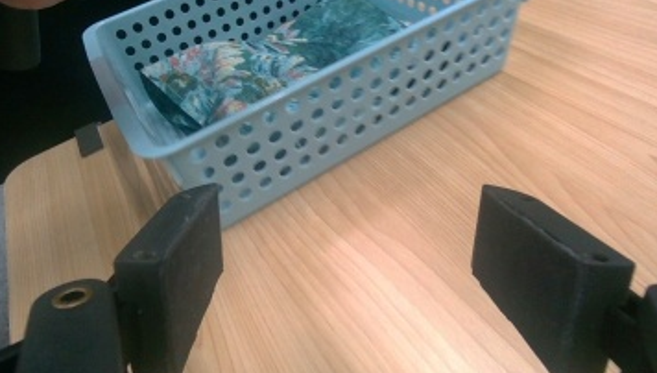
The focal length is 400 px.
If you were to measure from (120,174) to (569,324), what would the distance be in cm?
32.8

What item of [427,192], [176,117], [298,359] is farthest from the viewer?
[176,117]

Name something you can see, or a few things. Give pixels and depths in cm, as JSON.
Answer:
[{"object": "folded leaf-print cloth", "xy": [279, 54], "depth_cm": 33.5}]

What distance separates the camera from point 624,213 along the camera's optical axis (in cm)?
23.4

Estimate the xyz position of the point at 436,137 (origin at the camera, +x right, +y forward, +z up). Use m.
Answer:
(0.079, 0.296, 0.036)

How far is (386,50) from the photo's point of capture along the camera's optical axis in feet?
0.79

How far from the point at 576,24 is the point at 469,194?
0.23 meters

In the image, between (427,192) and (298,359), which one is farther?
(427,192)

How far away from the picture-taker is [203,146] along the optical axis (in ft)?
0.70

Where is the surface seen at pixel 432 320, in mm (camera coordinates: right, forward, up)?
(54, 209, -69)

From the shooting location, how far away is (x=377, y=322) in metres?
0.21

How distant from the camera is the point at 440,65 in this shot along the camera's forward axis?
0.927 feet

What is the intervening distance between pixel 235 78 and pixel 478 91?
0.630ft

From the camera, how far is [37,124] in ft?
3.03

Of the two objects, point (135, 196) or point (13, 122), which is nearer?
point (135, 196)

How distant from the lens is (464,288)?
217 mm

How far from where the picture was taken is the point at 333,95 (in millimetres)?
241

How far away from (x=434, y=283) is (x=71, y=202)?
0.912 ft
